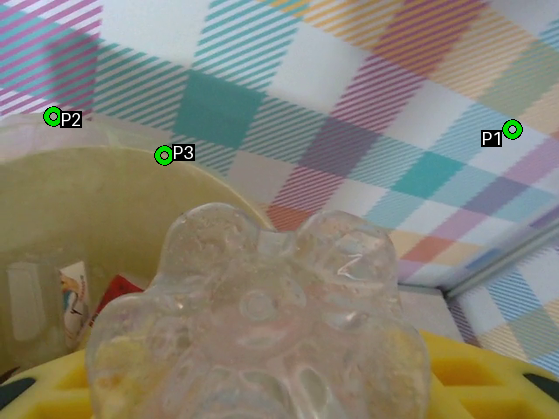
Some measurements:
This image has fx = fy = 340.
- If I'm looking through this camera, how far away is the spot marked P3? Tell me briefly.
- The depth of the spot marked P3 is 0.317 m.
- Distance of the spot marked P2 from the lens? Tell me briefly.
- The depth at the spot marked P2 is 0.276 m.
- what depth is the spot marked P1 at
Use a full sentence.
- The spot marked P1 has a depth from the camera of 0.496 m.
